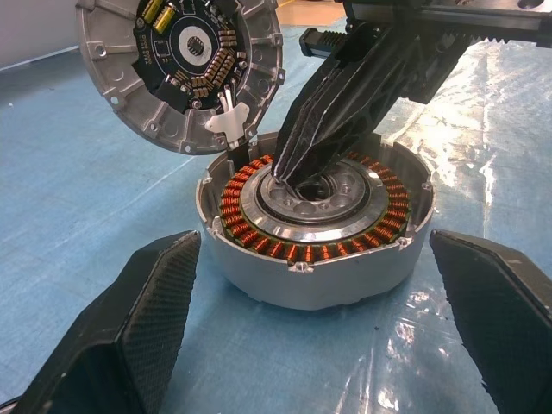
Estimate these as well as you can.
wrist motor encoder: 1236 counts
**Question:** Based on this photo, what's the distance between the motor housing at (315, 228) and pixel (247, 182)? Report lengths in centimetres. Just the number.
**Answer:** 4

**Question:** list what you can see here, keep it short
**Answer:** opened motor, round metal cover with a circuit board, black tool, gripper fingers, blue surface

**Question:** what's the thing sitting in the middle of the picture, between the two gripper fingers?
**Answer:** it's an opened-up motor with a round silver housing.

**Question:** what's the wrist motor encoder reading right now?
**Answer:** 1236 counts

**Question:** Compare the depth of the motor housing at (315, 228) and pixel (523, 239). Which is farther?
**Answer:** pixel (523, 239)

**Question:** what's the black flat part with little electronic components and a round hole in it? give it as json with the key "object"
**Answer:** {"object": "circuit board"}

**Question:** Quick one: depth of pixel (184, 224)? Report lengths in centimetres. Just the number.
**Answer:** 18

